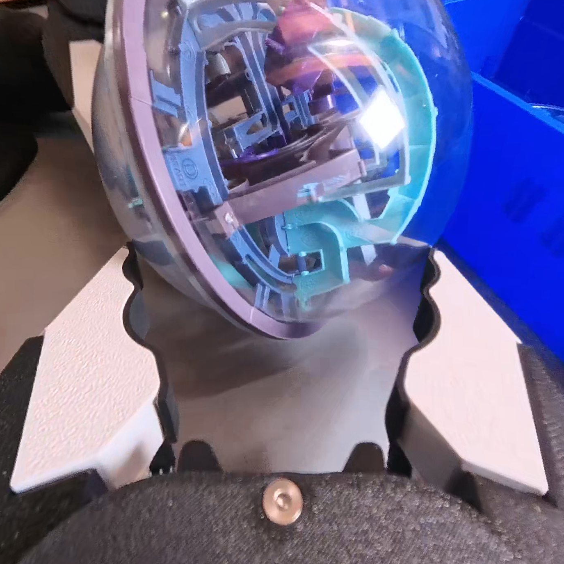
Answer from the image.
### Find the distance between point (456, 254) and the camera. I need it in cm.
21.5

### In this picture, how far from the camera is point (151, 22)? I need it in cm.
8.8

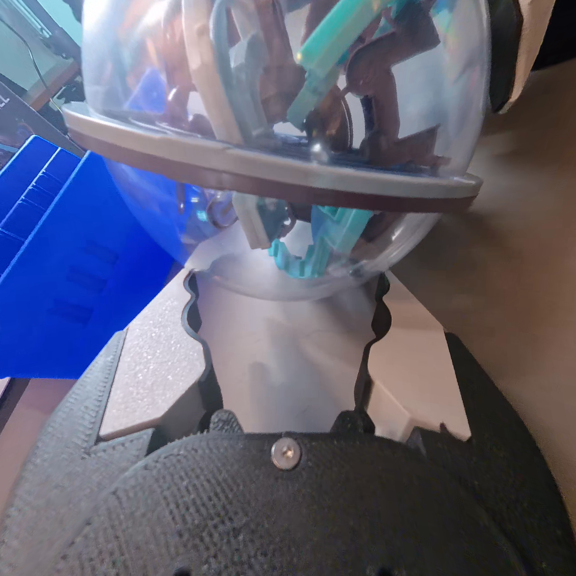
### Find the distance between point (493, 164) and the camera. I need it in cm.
16.1

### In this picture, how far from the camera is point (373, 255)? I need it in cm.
9.3

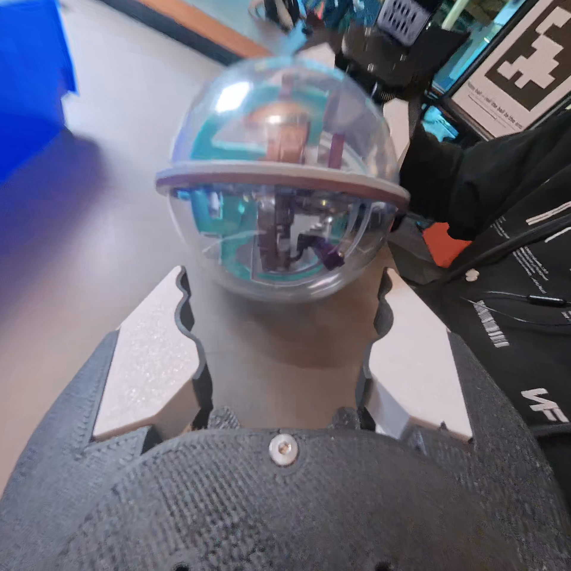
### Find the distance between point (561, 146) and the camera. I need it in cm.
26.8

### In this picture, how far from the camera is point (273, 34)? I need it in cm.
69.8

